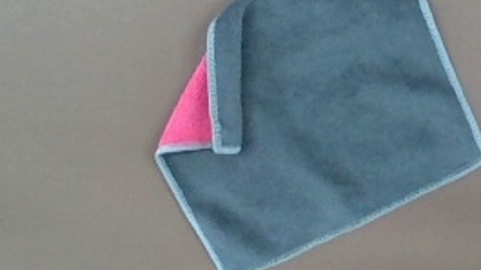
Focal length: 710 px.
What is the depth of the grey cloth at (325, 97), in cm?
55.7
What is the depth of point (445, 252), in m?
0.57
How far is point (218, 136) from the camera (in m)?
0.53
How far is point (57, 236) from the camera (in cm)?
56.8
